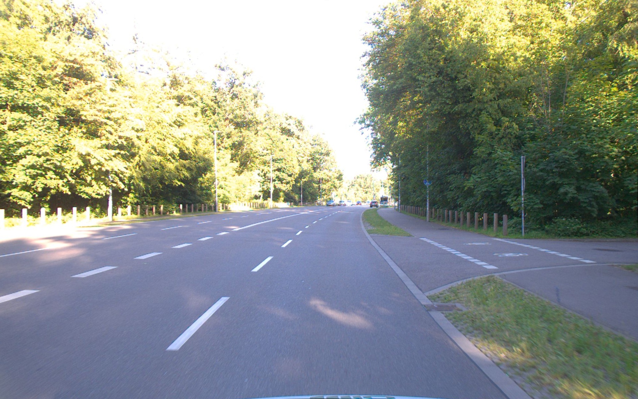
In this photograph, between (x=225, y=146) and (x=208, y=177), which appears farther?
(x=225, y=146)

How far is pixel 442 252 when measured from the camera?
610 inches

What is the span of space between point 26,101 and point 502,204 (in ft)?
77.9

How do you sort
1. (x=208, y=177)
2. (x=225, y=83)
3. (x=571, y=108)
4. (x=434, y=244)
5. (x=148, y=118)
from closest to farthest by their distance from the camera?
1. (x=434, y=244)
2. (x=571, y=108)
3. (x=148, y=118)
4. (x=208, y=177)
5. (x=225, y=83)

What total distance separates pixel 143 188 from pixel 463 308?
115ft

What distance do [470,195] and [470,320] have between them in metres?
23.6

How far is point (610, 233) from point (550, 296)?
1528 cm

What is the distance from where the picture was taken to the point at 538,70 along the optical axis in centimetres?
2538

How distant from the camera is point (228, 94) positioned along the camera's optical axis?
249 ft

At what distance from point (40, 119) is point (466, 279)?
80.5 feet

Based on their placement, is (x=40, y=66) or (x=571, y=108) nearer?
(x=571, y=108)

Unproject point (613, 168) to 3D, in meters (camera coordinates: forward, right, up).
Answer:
(24.90, 13.44, 1.21)

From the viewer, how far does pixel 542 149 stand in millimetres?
22091

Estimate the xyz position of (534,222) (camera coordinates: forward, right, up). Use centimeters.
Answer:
(2216, 870, -102)

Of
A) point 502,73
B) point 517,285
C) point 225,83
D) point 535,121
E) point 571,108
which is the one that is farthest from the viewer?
point 225,83

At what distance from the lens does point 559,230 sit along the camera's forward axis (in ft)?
70.8

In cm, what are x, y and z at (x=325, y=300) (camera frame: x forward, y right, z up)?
(830, 3, -154)

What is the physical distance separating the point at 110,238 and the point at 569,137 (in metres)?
19.3

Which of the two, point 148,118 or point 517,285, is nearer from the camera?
point 517,285

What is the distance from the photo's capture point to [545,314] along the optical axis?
7144 mm

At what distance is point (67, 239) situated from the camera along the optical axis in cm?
1790

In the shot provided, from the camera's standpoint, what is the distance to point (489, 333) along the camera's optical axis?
20.5 ft

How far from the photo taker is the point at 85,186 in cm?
3236
